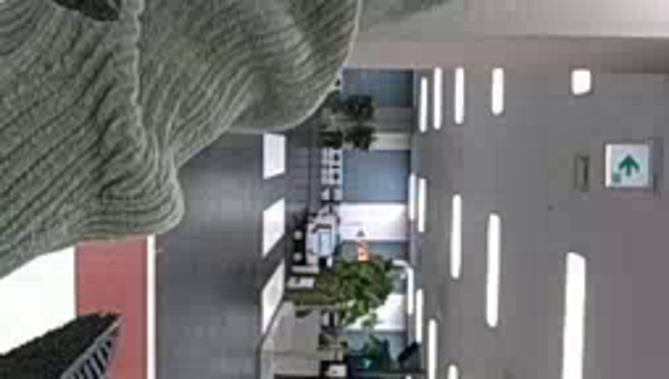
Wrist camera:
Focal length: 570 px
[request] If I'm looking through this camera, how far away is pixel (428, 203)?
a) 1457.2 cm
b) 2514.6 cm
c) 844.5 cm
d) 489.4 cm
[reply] c) 844.5 cm
